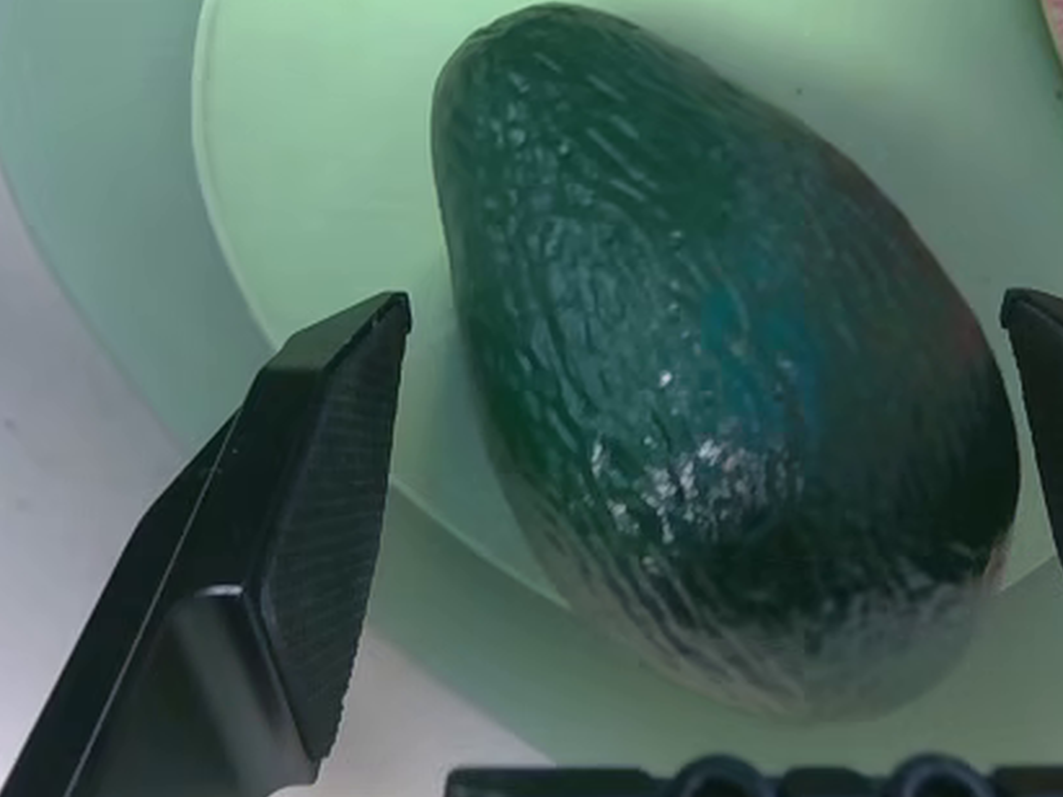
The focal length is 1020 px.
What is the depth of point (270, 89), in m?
0.146
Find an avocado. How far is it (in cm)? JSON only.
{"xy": [751, 433], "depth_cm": 9.8}
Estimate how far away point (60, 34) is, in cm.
14.2
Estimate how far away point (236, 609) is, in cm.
7.8
